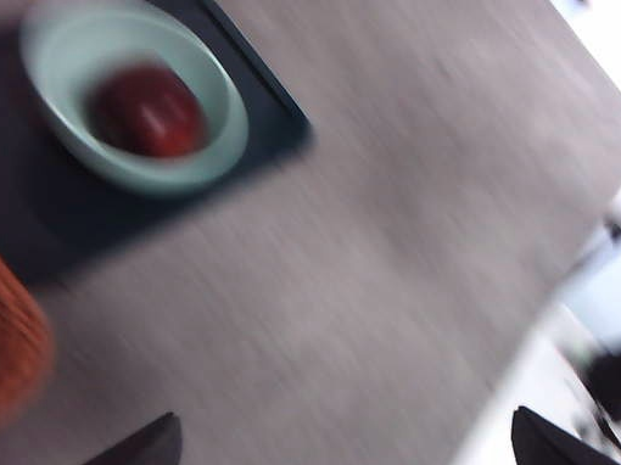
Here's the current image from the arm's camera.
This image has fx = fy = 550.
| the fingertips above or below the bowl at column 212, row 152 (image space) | Below |
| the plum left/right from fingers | Left 124 mm |
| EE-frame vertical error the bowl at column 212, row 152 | Up 30 mm |
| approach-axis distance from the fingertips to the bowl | 265 mm |
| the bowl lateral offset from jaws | Left 90 mm |
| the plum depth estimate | 341 mm |
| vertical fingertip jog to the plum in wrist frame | Up 55 mm |
